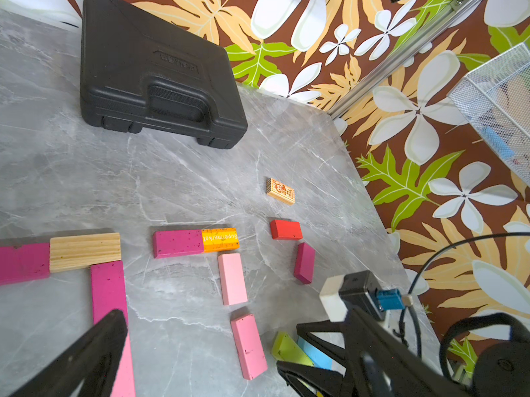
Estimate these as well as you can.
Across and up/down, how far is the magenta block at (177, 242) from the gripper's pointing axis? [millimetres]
69 mm to the left / 83 mm down
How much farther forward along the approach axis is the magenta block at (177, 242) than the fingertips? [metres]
approx. 0.157 m
